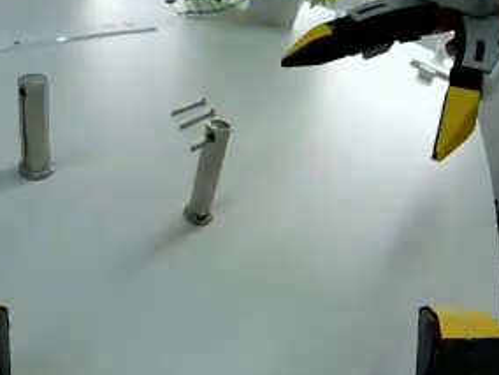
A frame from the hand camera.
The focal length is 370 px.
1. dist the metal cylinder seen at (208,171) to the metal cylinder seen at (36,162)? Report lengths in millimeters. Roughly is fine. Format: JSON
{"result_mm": 112}
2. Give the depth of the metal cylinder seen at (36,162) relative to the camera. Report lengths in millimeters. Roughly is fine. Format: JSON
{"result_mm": 221}
